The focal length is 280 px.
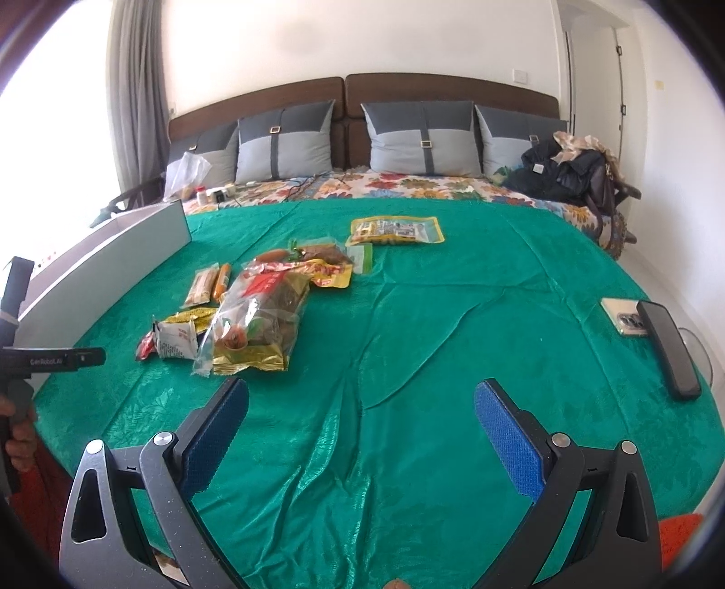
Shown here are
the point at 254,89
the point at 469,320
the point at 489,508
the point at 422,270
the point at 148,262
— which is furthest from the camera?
the point at 254,89

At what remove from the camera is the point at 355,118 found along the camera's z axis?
131.7 centimetres

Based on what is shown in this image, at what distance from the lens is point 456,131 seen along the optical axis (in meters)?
1.16

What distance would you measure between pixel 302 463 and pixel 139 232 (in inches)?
19.52

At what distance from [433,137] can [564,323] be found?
1.24 m

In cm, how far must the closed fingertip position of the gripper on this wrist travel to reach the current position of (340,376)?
11.1

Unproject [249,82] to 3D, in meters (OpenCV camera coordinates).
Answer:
(-0.691, -1.372, 1.266)

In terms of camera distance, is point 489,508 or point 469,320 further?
point 469,320

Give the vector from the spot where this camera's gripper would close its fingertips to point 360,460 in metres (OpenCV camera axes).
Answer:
(-0.001, 0.074, 0.042)

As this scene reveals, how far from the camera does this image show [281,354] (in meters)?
0.22

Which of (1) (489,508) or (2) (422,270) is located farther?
(2) (422,270)

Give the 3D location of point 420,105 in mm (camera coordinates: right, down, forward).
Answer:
(312, -999, 1165)

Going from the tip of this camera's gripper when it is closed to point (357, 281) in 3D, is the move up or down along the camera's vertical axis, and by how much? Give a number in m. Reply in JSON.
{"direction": "up", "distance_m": 0.060}

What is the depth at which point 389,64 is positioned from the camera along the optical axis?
1161 mm

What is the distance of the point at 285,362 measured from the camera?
22.2cm

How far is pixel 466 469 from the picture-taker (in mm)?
157

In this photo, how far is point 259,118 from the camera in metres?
1.26

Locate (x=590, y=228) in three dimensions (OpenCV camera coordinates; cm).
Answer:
(96.8, -30.1, 84.9)

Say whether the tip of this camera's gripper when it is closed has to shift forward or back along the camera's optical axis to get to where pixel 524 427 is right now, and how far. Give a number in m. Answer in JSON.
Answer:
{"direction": "back", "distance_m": 0.059}

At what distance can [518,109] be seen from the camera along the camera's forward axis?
3.681 feet

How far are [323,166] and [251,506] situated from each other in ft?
4.75

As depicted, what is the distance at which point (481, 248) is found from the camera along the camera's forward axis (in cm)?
41.8

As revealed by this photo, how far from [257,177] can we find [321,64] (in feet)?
2.63

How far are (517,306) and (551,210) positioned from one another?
2.897 feet

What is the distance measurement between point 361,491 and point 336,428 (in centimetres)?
5.4

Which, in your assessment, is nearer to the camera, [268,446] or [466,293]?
[268,446]

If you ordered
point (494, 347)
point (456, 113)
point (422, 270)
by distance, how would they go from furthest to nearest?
1. point (456, 113)
2. point (422, 270)
3. point (494, 347)
